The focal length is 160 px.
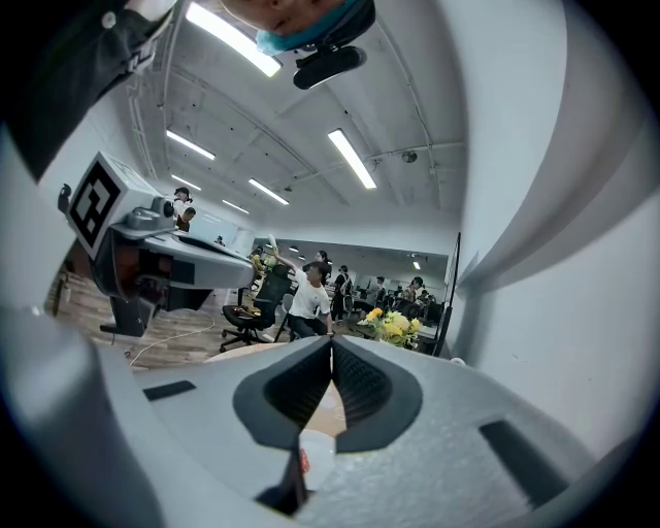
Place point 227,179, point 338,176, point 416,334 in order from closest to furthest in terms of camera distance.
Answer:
1. point 416,334
2. point 338,176
3. point 227,179

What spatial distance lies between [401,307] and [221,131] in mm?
5018

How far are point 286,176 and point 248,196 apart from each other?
2.638 m

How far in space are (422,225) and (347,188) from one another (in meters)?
1.968

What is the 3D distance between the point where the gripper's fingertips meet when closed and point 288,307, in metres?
1.939

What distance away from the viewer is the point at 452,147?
1406 millimetres

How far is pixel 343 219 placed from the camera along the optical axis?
13.839ft

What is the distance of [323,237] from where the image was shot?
177.39 inches

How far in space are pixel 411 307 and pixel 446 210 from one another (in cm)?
255.2

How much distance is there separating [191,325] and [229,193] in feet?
18.912

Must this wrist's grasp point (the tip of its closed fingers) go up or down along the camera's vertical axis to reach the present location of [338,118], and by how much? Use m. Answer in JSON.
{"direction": "up", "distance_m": 2.160}

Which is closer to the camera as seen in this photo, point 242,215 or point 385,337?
point 385,337

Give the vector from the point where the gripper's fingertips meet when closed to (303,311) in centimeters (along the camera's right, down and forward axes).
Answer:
(-32.1, 55.1, 168.3)

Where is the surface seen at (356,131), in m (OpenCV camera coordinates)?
(0.384, -2.001, 1.984)

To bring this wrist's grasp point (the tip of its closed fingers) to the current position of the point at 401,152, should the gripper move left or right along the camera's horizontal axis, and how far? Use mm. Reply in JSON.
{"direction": "right", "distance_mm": 951}

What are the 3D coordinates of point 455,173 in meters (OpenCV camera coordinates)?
(1.815, -1.283, 1.752)

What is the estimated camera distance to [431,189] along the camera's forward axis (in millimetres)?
2444

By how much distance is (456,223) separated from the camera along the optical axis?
8.129 ft

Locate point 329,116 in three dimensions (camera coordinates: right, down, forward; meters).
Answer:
(-0.027, -2.155, 1.819)

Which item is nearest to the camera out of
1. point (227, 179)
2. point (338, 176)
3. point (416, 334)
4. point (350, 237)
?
point (416, 334)

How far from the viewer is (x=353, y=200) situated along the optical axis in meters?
4.105

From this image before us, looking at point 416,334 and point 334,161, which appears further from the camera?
point 334,161

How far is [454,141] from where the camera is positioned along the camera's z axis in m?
1.311

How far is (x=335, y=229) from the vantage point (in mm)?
4311

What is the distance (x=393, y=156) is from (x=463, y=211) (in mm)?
1393

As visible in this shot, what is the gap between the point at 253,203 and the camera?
5833mm

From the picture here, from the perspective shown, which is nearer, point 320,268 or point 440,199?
point 320,268
